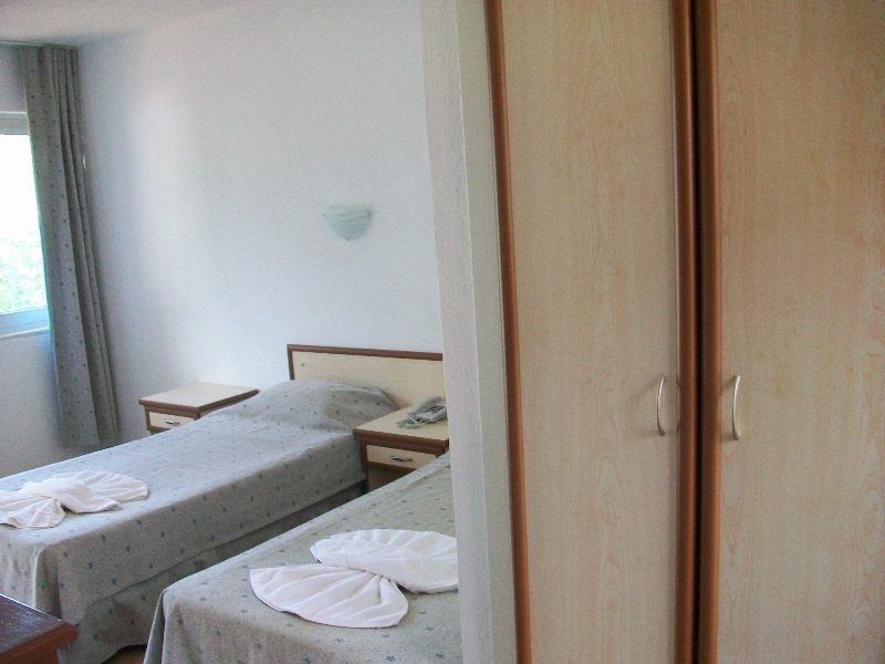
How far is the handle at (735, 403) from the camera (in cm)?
134.8
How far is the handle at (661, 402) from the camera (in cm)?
142.1
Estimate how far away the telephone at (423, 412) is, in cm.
368.9
